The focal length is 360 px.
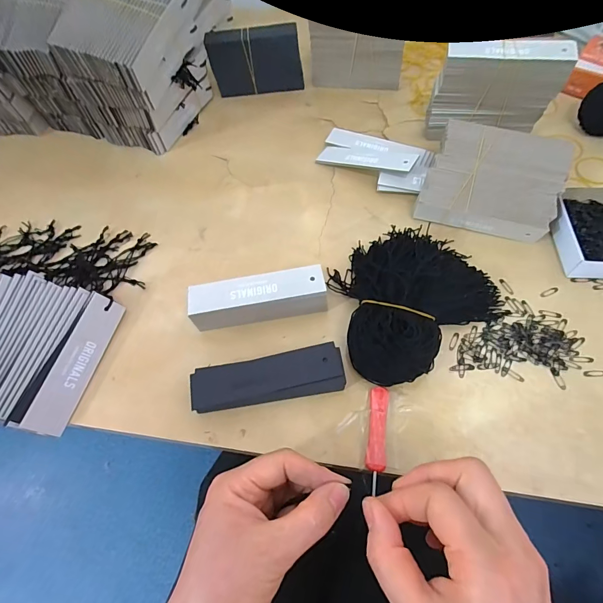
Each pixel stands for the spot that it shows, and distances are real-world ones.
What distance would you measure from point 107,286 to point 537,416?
42.2 cm

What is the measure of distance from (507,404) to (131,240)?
16.29 inches

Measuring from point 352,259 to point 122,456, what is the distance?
964 mm

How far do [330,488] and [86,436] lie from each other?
3.385 ft

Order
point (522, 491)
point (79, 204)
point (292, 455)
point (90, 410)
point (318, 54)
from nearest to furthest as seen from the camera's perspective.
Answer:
point (292, 455) < point (522, 491) < point (90, 410) < point (79, 204) < point (318, 54)

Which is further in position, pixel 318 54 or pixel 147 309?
pixel 318 54

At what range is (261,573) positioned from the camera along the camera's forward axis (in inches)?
7.46

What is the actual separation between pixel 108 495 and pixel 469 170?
44.15 inches

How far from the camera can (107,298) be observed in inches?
13.79

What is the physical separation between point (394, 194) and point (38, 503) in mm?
1182

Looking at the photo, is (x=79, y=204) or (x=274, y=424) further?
(x=79, y=204)

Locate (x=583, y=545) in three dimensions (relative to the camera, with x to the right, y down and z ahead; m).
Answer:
(0.670, 0.578, 0.844)

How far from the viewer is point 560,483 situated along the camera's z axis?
26.4 centimetres

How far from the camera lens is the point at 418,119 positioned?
19.58 inches

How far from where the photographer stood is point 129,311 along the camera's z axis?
0.363 m

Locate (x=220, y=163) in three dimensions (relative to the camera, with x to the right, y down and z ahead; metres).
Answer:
(-0.107, -0.182, 0.470)

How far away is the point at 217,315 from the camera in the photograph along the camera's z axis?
347 mm

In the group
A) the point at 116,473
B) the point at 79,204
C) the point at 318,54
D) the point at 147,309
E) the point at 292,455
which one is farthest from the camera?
the point at 116,473

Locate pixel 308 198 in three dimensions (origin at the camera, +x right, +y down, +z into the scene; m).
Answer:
(0.009, -0.125, 0.434)

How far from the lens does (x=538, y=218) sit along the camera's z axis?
36.0cm

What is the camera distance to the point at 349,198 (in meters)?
0.428

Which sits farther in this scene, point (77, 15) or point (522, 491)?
point (77, 15)

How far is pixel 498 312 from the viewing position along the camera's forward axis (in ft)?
1.099
